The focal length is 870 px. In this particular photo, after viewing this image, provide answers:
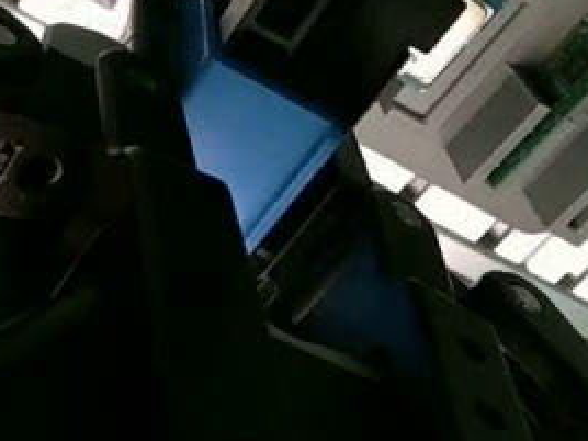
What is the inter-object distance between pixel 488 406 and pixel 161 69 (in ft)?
0.212

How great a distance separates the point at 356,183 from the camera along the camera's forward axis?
0.441 ft

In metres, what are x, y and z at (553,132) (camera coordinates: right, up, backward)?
(0.079, 0.028, -0.284)

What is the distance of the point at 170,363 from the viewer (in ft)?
0.236

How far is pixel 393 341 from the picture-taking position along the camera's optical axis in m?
0.103

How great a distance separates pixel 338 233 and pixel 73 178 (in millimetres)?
42

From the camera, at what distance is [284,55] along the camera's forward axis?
0.394ft

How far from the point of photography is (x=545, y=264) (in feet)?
1.169

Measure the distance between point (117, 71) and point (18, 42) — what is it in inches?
0.62

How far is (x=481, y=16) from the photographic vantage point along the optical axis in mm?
268

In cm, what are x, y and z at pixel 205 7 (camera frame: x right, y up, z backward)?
(-1.4, 3.3, -13.2)

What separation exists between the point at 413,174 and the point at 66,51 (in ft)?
0.696

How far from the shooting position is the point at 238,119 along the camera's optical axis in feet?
0.405

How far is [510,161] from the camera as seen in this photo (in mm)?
287

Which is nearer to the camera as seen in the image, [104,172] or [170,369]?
[170,369]

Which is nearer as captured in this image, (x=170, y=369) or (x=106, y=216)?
(x=170, y=369)

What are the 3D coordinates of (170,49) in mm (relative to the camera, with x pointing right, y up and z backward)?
(-19, 26, -132)

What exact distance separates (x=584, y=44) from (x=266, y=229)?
0.180 meters

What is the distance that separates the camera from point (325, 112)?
12.4 cm

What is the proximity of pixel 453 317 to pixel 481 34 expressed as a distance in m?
0.186
